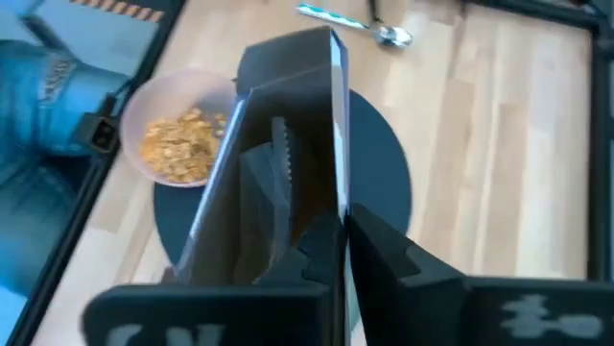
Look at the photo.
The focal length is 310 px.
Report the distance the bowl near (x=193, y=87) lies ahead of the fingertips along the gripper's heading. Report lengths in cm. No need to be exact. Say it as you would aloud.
Thirty-nine centimetres.

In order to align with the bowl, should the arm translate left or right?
Left.

